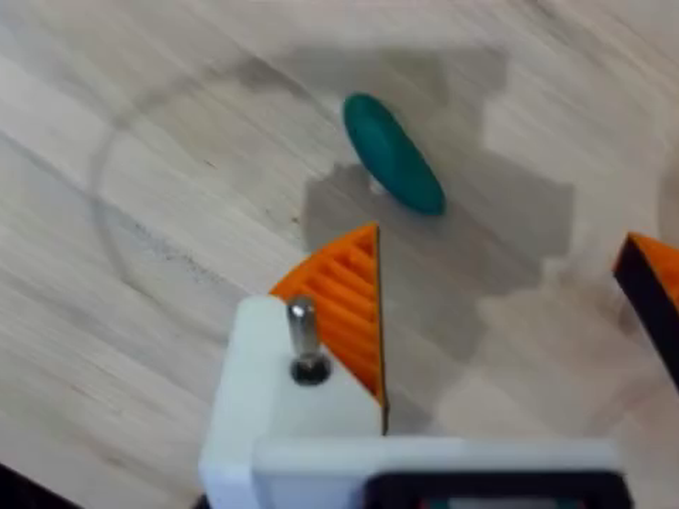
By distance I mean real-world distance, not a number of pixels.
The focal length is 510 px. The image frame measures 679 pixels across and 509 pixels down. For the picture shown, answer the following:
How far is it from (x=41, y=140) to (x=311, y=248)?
0.638 ft

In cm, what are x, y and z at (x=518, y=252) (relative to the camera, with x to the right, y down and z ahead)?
(12.9, -0.1, 36.2)

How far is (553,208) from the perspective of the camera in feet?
1.175

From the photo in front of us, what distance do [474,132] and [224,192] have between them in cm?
17.9

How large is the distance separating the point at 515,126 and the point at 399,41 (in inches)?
3.90

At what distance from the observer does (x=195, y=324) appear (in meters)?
0.373

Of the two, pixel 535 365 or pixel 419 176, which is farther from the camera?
pixel 535 365

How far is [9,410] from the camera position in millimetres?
384

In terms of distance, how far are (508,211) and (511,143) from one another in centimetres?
4.7

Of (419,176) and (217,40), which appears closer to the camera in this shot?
(419,176)

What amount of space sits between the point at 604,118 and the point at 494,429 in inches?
9.38

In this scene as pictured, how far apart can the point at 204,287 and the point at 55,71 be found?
0.173 m

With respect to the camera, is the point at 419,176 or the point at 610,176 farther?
the point at 610,176

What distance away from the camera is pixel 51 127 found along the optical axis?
1.186 feet

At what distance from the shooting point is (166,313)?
373mm

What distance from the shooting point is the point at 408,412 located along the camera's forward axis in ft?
1.236

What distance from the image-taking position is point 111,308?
0.373 m

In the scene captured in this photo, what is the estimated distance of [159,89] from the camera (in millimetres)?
357

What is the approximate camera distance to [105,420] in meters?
0.382

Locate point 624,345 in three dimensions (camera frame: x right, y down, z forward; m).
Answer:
(0.211, 0.067, 0.366)

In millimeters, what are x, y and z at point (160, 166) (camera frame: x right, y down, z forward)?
(-121, -60, 362)
